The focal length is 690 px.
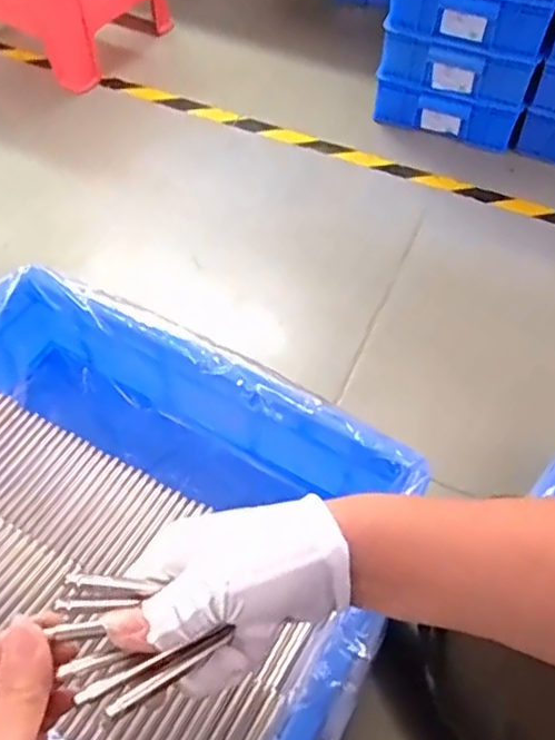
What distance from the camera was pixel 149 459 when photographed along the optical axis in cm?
63.8

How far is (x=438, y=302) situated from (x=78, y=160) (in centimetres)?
84.4

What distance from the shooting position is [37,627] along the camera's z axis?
0.314 meters

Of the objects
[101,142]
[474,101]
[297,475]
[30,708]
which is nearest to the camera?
[30,708]

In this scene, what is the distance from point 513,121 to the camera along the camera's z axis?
1290 mm

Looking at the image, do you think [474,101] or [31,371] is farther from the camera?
[474,101]

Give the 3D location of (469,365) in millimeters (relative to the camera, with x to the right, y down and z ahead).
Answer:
(386, -10, 1371)

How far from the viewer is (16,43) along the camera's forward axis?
1.480 metres

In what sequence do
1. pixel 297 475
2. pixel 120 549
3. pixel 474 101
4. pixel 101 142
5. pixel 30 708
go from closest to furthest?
1. pixel 30 708
2. pixel 120 549
3. pixel 297 475
4. pixel 474 101
5. pixel 101 142

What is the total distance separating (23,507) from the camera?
57.7cm

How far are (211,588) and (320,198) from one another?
112.9cm

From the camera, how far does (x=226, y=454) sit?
635mm

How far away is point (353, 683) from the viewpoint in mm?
443

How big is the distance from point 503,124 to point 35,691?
1.294 m

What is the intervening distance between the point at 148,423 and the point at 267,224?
844mm

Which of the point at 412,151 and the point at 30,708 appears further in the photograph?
the point at 412,151

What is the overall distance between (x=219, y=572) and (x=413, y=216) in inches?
43.08

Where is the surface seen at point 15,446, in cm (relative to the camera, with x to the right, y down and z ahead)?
(-22.6, 6.5, 61.0)

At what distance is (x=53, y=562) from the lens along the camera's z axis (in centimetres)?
56.0

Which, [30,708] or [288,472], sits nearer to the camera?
[30,708]

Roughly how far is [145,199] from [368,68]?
68.6 cm

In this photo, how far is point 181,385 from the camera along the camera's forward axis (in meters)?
0.617

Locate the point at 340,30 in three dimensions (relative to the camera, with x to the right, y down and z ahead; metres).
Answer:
(0.157, -0.845, 1.666)
